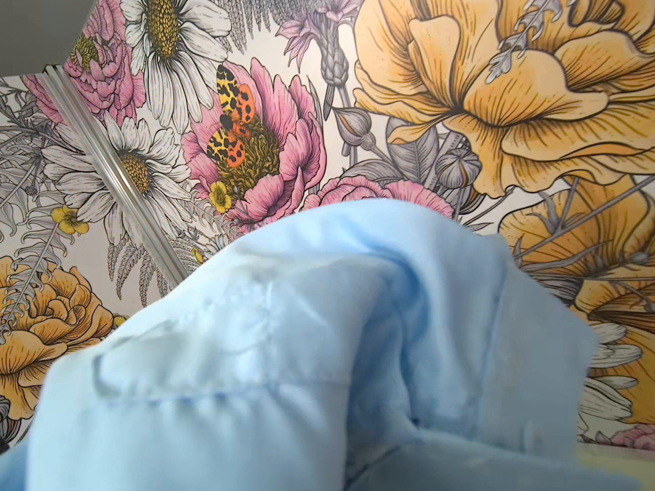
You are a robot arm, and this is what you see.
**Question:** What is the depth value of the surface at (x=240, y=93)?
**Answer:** 51.6 cm

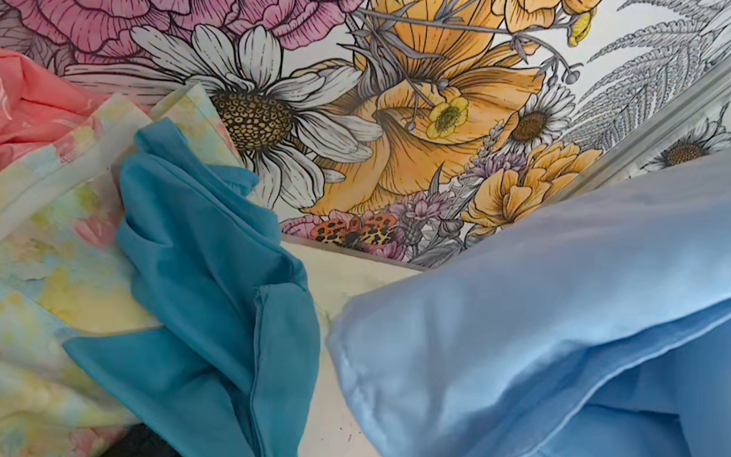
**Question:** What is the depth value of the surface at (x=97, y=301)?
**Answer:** 32.7 cm

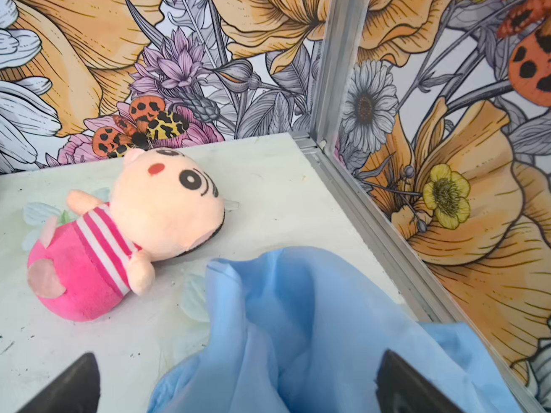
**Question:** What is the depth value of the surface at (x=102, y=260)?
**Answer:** 21.1 cm

